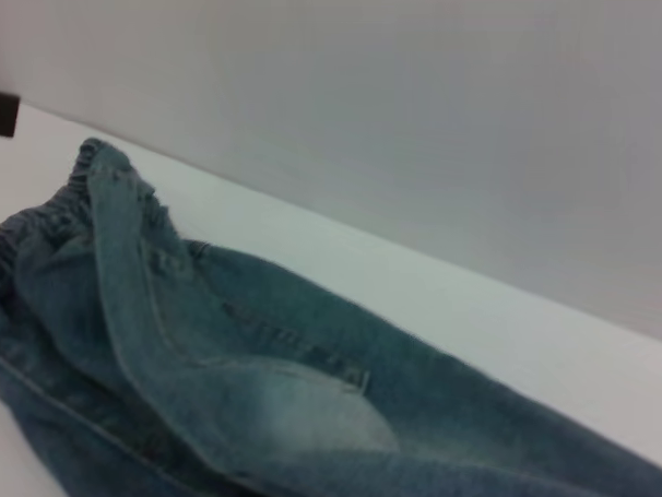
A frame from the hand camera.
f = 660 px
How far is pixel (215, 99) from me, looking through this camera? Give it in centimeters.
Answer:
52.3
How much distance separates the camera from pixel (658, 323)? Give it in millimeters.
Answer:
368
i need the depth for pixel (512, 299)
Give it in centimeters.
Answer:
40.9
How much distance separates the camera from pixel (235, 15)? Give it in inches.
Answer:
18.3
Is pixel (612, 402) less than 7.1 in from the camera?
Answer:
No
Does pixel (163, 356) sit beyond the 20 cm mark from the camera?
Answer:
Yes
